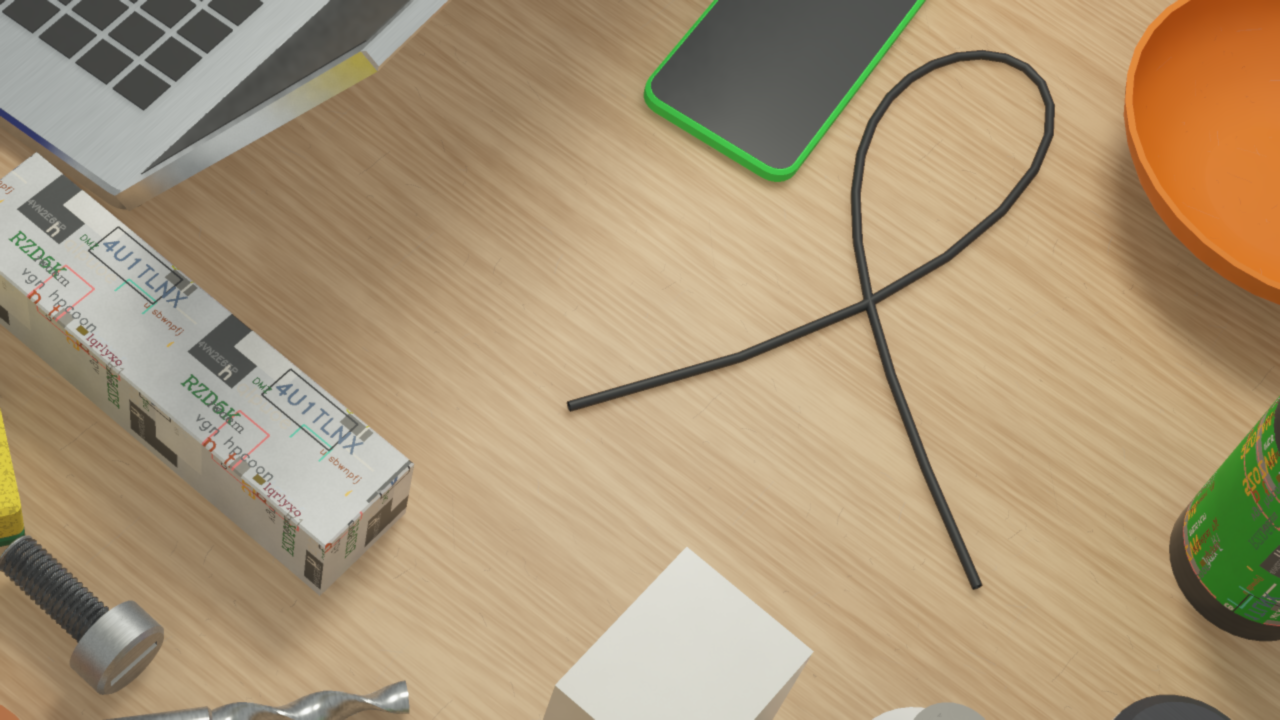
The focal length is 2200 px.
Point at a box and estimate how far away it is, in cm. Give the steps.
Location: (192, 380)
Edge pixels: (129, 432), (231, 313)
Apparent size = sqrt((231 - 129)^2 + (432 - 313)^2) = 157 px
Real size ≈ 5.8 cm
Depth = focal length * real size / apparent size = 2200 * 5.8 / 157 = 81.3 cm
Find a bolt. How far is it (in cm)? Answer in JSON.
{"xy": [86, 618], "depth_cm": 74.6}
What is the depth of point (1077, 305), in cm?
91.1
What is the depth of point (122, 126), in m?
0.861
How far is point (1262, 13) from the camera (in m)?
0.971
